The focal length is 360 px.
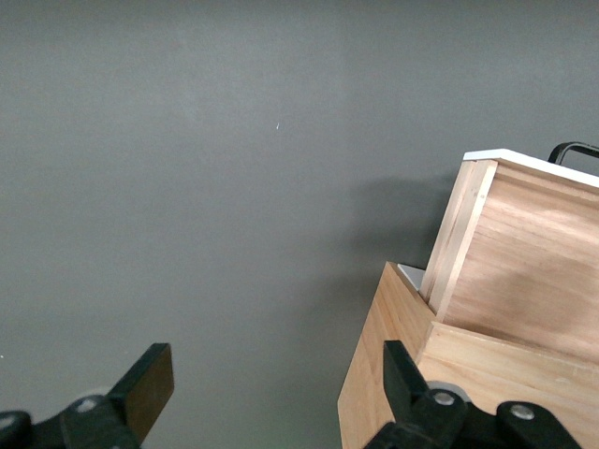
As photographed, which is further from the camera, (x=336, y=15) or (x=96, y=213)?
(x=96, y=213)

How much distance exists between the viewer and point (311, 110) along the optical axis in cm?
50.2

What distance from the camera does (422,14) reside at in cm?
47.4

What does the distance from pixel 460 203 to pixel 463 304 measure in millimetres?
123

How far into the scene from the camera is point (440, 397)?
10.6 centimetres

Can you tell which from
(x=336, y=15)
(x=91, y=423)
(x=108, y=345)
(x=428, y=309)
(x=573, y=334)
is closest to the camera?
(x=91, y=423)

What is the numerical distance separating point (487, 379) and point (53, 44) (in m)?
0.66

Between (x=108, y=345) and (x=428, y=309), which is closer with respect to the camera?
(x=428, y=309)

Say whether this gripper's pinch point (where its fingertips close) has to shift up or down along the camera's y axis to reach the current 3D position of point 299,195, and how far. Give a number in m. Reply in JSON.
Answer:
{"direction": "up", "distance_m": 0.110}

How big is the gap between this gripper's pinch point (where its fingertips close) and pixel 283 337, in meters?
0.43

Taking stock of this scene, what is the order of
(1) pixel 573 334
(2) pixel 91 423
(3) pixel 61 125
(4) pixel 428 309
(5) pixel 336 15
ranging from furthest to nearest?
(3) pixel 61 125
(5) pixel 336 15
(1) pixel 573 334
(4) pixel 428 309
(2) pixel 91 423

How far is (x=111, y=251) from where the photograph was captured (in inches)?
21.62

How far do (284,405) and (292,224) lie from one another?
1.018ft

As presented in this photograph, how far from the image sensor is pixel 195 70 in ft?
1.61

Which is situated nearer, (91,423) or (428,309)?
(91,423)

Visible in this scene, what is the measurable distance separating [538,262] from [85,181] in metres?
0.61

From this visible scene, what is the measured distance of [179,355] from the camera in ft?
1.93

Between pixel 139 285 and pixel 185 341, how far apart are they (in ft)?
0.38

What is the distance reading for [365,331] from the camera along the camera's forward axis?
0.55 metres

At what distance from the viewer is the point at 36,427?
103mm

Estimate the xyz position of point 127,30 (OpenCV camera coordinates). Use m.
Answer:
(-0.234, -0.266, 0.481)

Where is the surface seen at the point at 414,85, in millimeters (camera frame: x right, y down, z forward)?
(153, -195, 493)

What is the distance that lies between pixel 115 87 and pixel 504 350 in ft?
1.87

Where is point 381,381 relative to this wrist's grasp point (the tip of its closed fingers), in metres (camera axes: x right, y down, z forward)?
(0.105, 0.121, 0.269)

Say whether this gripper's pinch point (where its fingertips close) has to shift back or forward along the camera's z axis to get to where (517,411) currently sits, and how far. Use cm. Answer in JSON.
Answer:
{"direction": "back", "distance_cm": 6.6}

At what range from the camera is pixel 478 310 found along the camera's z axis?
0.43 metres

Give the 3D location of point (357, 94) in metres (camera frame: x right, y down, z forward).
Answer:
(0.076, -0.183, 0.497)
